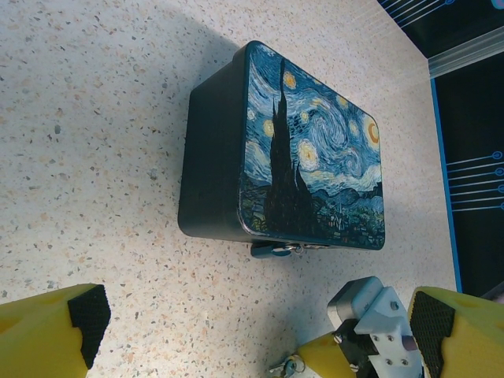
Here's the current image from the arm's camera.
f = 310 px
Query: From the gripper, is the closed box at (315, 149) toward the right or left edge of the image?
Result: right
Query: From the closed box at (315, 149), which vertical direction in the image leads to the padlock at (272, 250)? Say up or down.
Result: down
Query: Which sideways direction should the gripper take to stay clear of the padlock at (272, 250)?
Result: left
